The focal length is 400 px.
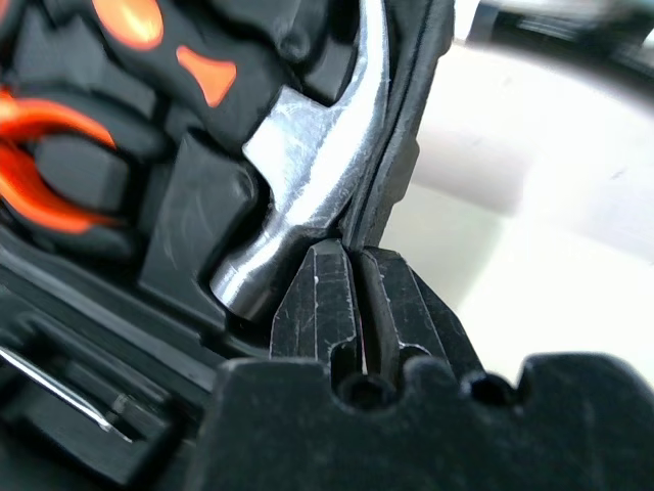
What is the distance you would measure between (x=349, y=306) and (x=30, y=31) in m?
0.15

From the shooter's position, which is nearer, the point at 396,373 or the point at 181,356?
the point at 396,373

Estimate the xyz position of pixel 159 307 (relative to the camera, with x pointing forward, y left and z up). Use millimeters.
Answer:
(144, 58, -23)

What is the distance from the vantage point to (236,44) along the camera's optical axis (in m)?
0.12

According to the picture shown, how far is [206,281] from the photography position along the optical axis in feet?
0.45

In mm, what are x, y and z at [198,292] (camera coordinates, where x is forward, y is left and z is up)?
(137, 42, -17)

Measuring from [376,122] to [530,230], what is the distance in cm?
12.2

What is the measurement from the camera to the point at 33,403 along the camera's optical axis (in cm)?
14.3

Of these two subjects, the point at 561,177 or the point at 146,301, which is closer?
the point at 146,301

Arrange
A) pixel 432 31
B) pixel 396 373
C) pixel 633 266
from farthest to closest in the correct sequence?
pixel 633 266 → pixel 432 31 → pixel 396 373

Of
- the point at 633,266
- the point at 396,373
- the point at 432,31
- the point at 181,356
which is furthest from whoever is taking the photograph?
the point at 633,266

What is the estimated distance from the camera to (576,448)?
4.8 centimetres

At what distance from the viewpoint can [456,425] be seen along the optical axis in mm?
53

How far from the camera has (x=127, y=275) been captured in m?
0.15

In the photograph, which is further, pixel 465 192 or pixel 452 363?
pixel 465 192

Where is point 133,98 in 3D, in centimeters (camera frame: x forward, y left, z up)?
(13.3, 6.3, 4.7)

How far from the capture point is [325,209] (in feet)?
0.39

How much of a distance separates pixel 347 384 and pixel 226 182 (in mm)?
83

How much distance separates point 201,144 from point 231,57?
0.03m

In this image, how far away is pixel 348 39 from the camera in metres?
0.12

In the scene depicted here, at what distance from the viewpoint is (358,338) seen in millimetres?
69

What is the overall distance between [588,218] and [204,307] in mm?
183

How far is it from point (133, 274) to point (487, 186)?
174mm
